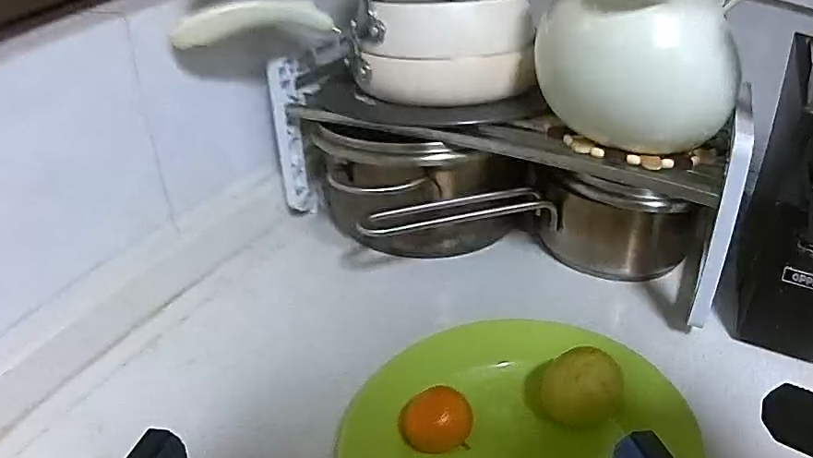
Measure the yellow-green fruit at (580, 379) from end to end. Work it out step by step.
Actual size ≈ 4.8 cm
Opposite edges: (580, 346), (580, 427)
Size in pixels = 427 − 346 = 81 px
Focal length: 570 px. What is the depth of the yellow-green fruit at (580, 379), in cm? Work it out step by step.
Depth = focal length × actual size / size in pixels = 570 × 4.8 / 81 = 33.8 cm
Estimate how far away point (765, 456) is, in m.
0.306
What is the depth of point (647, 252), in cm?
44.2
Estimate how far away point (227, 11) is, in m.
0.383
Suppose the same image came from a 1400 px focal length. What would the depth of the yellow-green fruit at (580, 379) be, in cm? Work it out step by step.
Depth = focal length × actual size / size in pixels = 1400 × 4.8 / 81 = 83.0 cm
